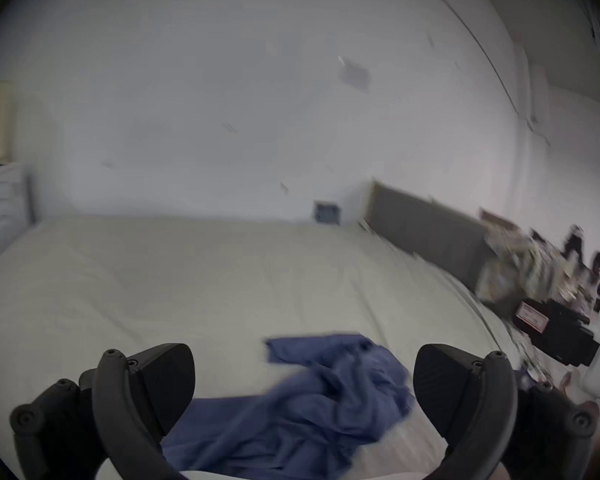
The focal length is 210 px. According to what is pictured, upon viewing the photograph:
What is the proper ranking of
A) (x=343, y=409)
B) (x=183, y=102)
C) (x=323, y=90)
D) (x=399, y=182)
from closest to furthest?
(x=343, y=409), (x=183, y=102), (x=323, y=90), (x=399, y=182)

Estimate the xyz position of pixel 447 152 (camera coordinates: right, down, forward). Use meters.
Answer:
(1.410, -0.848, 1.579)

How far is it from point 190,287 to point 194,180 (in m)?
0.684

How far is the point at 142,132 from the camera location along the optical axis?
74.6cm

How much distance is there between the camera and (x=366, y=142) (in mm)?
1242

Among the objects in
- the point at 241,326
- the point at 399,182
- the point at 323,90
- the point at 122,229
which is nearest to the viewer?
the point at 241,326

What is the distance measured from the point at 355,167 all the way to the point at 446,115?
1216 mm

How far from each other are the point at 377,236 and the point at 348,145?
59.5 centimetres

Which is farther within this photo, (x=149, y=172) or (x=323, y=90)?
(x=323, y=90)

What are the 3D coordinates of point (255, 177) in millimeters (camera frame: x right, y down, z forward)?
(-238, -337, 1079)

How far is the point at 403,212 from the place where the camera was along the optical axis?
1069 millimetres

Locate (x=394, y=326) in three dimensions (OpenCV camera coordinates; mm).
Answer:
(256, 235, 502)

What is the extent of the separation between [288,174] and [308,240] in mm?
423

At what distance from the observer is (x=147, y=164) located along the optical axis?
0.821 metres

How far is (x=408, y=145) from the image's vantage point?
4.535 feet

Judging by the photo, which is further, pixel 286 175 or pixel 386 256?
pixel 286 175

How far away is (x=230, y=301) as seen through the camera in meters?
0.482

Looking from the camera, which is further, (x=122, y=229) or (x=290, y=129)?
(x=290, y=129)

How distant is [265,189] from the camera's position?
1.127 metres

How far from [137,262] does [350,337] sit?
0.631 meters

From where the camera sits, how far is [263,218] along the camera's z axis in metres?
1.188

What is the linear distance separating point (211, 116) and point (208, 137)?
10.7cm

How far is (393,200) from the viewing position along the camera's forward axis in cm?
114.2
